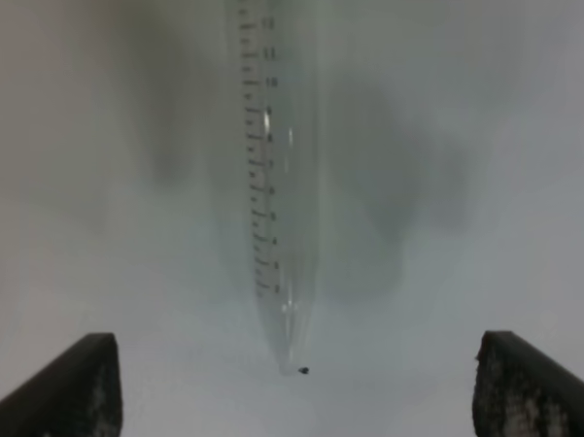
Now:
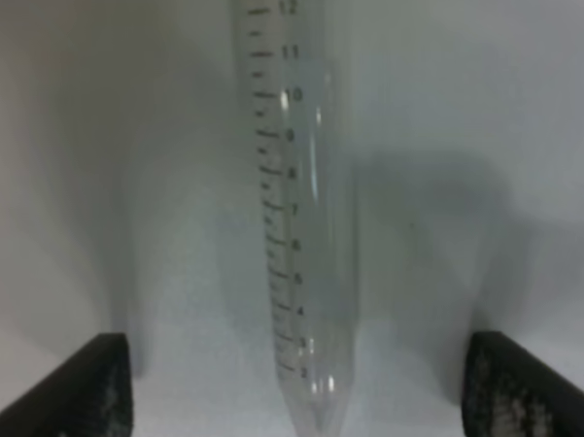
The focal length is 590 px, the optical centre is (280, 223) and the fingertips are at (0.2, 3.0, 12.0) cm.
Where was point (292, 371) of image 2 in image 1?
[267, 289]
